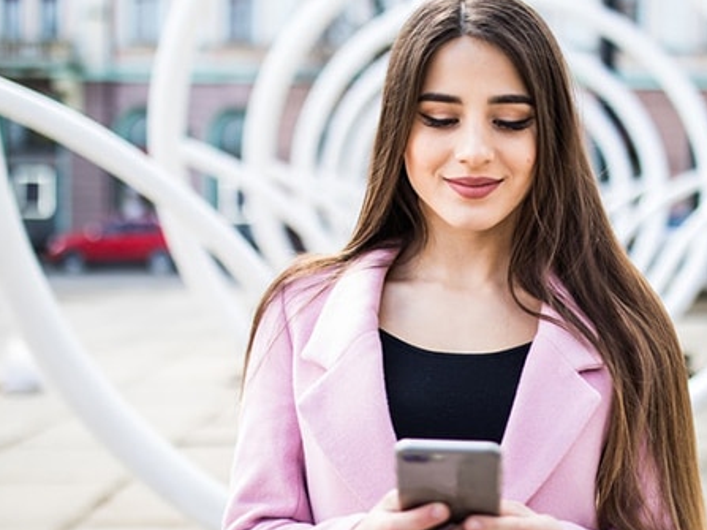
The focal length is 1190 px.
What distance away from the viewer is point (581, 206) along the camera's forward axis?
175cm

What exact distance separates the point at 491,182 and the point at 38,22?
1091 inches

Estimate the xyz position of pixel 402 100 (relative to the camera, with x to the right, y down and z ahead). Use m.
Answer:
(0.07, -0.24, 1.71)

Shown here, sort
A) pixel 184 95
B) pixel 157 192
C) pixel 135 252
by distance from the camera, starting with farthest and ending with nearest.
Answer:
pixel 135 252
pixel 184 95
pixel 157 192

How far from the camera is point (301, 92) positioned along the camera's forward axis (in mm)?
27749

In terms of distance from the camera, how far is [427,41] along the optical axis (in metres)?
1.69

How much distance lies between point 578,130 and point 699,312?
38.3ft

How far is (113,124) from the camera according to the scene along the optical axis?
27977mm

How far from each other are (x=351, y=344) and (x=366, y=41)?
4996 millimetres

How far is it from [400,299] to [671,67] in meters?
5.41

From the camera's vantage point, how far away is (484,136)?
1666mm

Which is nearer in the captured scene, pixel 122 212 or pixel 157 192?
pixel 157 192

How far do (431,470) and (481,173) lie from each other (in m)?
0.55

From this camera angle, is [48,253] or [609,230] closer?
[609,230]

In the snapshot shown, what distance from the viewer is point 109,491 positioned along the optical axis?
16.3ft

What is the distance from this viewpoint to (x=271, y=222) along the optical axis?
228 inches

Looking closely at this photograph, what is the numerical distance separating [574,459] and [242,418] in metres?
0.49

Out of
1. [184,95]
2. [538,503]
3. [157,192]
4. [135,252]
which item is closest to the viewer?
[538,503]

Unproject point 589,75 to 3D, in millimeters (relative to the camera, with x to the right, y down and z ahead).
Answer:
(1636, -1319, 8206)

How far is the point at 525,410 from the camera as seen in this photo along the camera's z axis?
159cm

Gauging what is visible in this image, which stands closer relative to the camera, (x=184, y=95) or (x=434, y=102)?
(x=434, y=102)

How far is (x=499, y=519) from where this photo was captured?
1319mm

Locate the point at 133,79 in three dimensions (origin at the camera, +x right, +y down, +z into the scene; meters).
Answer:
(-4.98, -4.20, 27.62)
